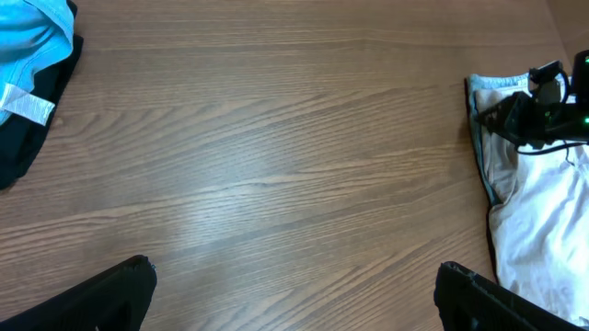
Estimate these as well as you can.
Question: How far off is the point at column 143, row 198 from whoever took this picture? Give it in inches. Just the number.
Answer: 14.9

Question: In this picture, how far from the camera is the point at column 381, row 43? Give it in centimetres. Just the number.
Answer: 57.7

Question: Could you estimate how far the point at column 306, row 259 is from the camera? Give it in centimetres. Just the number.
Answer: 43.8

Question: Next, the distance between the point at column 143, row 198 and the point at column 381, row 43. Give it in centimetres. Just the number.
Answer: 49.7

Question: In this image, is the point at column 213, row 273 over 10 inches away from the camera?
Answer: Yes.

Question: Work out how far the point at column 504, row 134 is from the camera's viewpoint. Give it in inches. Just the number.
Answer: 20.6

